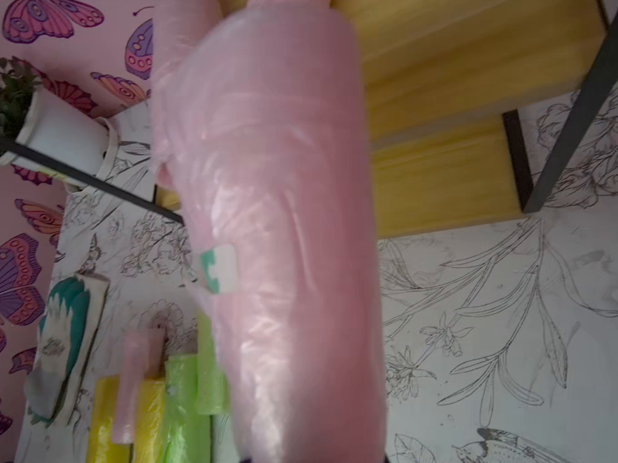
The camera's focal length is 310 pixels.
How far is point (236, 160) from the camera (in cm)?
6.3
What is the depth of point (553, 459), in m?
0.243
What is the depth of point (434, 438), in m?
0.282
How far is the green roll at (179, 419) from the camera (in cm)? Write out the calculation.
Physical size ≈ 5.3 cm
Endpoints: (163, 419), (210, 421)
Size in pixels = √((210 - 163)² + (421 - 419)²) = 47 px
Distance = focal length × physical size / size in pixels = 310 × 5.3 / 47 = 35.0 cm
